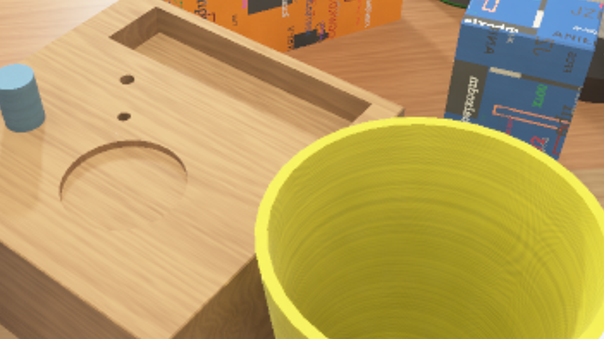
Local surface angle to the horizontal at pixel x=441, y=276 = 83°
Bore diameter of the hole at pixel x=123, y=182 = 1.7 in
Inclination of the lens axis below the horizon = 44°
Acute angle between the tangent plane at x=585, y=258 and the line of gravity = 7°
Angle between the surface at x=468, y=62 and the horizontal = 90°
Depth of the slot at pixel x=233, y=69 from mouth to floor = 0.5 in
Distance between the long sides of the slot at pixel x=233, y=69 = 1.1 in
